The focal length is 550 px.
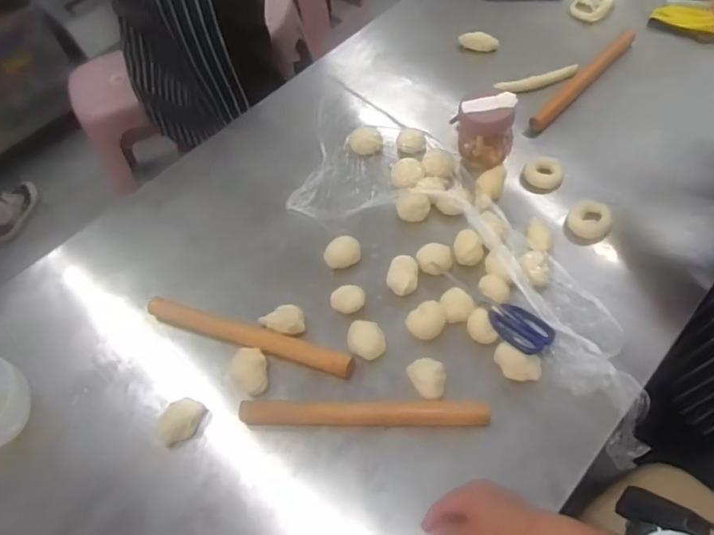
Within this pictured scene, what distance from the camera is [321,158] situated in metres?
0.92

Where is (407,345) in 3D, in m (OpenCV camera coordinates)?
(0.066, 0.101, 0.706)

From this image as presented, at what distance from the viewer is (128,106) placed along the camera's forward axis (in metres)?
1.66

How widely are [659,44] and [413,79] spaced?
1.505 ft

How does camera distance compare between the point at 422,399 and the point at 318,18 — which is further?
the point at 318,18

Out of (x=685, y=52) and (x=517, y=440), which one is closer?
(x=517, y=440)

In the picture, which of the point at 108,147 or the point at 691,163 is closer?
the point at 691,163

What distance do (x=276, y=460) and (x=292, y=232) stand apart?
34.0cm

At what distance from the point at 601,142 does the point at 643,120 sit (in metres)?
0.08

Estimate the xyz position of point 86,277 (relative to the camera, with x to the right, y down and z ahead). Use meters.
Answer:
(-0.388, 0.015, 0.830)

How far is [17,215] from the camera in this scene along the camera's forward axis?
75.86 inches

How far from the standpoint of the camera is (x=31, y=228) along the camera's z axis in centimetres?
197.1

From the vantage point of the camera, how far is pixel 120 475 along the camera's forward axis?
2.213 ft

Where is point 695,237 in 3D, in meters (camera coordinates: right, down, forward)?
(0.477, -0.042, 0.741)

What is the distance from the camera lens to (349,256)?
783 mm

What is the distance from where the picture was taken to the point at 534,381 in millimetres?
653

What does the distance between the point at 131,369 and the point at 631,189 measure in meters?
0.82

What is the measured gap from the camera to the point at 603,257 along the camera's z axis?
2.405 ft

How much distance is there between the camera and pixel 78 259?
0.85 m

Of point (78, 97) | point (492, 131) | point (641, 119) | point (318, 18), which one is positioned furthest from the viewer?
point (318, 18)

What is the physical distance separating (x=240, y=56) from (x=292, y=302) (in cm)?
66.7

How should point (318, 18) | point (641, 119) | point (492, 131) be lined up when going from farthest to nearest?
point (318, 18) > point (641, 119) > point (492, 131)

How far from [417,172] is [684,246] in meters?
0.40
